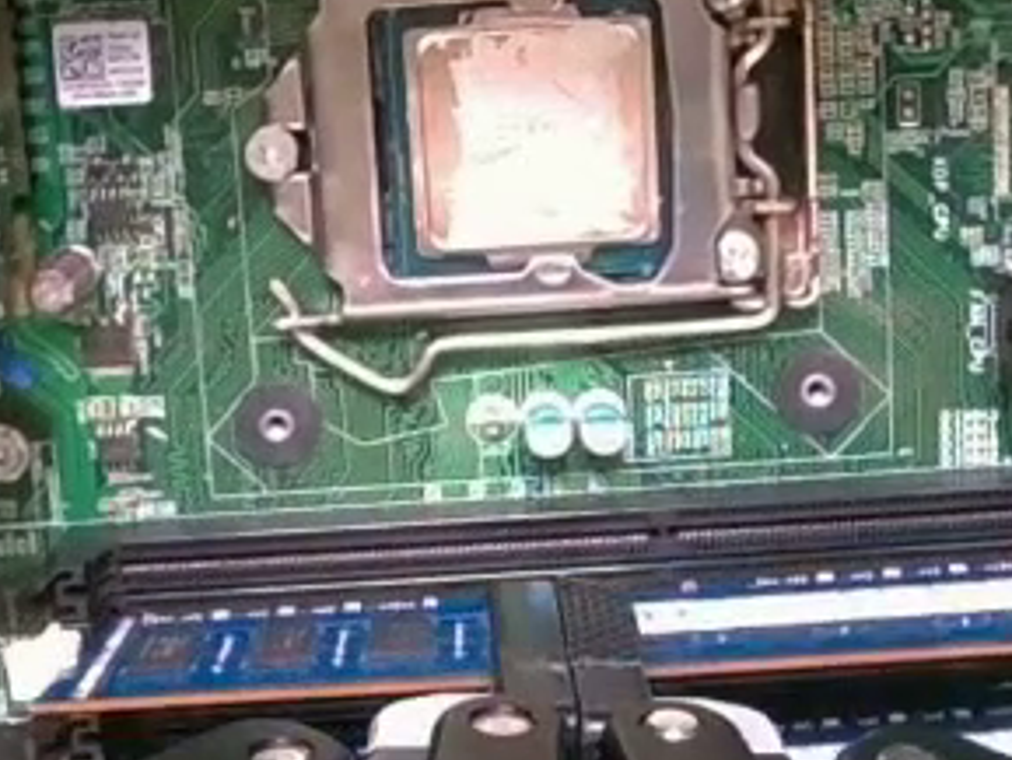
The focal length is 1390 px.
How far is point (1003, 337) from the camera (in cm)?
19.0
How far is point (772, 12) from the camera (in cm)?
18.3
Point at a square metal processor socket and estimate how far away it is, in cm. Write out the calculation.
Location: (534, 106)
Opposite edges: (414, 138), (655, 128)
Span in the image = √((655 - 414)² + (138 - 128)²) = 241 px
Physical span ≈ 3.2 cm
Distance from the camera = focal length · physical span / span in the image = 1390 · 3.2 / 241 = 18.5 cm
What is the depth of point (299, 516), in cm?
19.3
